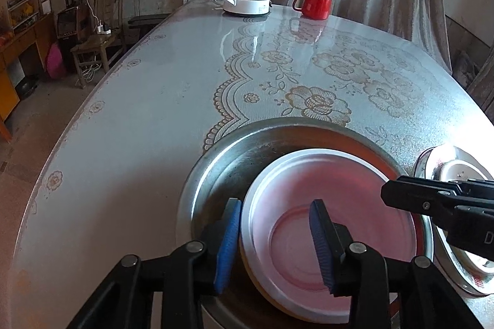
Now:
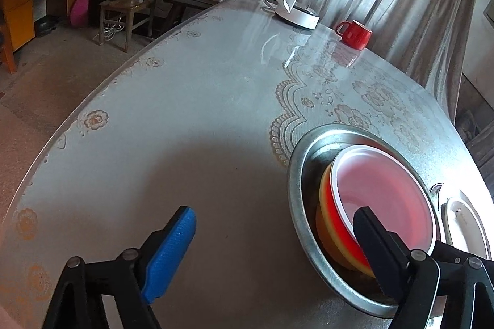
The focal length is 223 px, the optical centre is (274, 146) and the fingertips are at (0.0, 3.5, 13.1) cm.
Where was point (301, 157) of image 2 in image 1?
[196, 182]
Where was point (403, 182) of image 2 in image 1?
[360, 173]
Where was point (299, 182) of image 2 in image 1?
[190, 218]
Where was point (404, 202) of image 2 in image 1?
[365, 198]
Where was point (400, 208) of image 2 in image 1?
[362, 208]
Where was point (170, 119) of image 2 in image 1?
[109, 163]
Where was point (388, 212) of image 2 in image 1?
[347, 215]
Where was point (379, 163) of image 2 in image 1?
[318, 158]
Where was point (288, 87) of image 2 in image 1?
[229, 88]
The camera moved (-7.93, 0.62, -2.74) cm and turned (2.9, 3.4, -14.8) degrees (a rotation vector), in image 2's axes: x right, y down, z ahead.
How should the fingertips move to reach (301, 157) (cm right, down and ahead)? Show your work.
Same point in image 1: (196, 182)
Lens distortion: small
Corrected for the turn = (196, 182) rotated by (-2.9, -3.4, 14.8) degrees = (172, 171)
Shift in x = 172 − 301 = -129 px
Pixels from centre = 172 − 274 = -102 px
Depth = (focal length × move right − pixels from centre × move ahead) ÷ shift = (223 × (-7.93) − (-102) × (-2.74)) ÷ (-129) = (-1768.39 − 279.48) ÷ (-129) = -2047.87 ÷ (-129) = 15.9 cm
Right of the camera = (x − centre x) × depth ÷ focal length = (301 − 274) × 15.9 ÷ 223 = 1.9 cm
Down from the camera = (y − centre y) × depth ÷ focal length = (157 − 146) × 15.9 ÷ 223 = 0.8 cm
Offset = (right, down, depth) − fingertips = (1.9, 0.8, 15.9) − (0.0, 3.5, 13.1) = (1.9, -2.7, 2.8) cm
Between the fingers? no
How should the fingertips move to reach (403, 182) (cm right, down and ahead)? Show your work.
Same point in image 1: (360, 173)
Lens distortion: too large to triangulate
Depth ≈ 19.2 cm
Right of the camera ≈ 12.8 cm
Down from the camera ≈ 3.5 cm
Offset = (right, down, depth) − fingertips = (12.8, 3.5, 19.2) − (0.0, 3.5, 13.1) = (12.8, 0.0, 6.1) cm
Between the fingers? no
